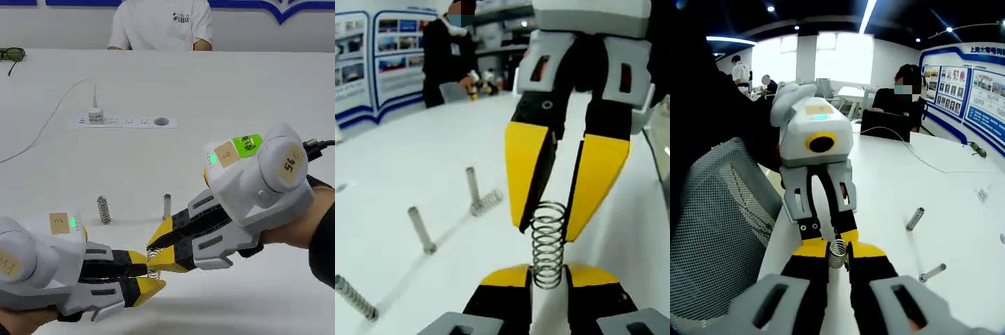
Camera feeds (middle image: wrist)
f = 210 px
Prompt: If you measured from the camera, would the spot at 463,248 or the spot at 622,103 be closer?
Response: The spot at 622,103

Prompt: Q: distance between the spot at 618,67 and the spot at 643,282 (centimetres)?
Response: 18.5 cm

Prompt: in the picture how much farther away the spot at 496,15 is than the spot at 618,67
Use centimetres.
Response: 210.2 cm

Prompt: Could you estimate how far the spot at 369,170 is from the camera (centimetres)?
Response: 44.4 cm

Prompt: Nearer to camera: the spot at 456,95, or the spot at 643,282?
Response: The spot at 643,282

